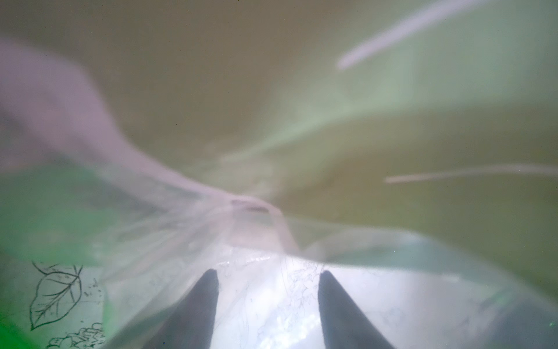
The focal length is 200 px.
**Compare the depth of the point at column 459, row 334 and the point at column 111, row 309; which is closer to the camera?**
point at column 111, row 309

**which of the point at column 270, row 286 and the point at column 131, row 48 does the camera see from farther away**
point at column 270, row 286

**i need the depth for the point at column 209, row 265
Use cm. Just the number.**
14.9

**How far is the point at column 40, row 182 to the point at column 131, row 48? Use cm. Just the number.**
9.7

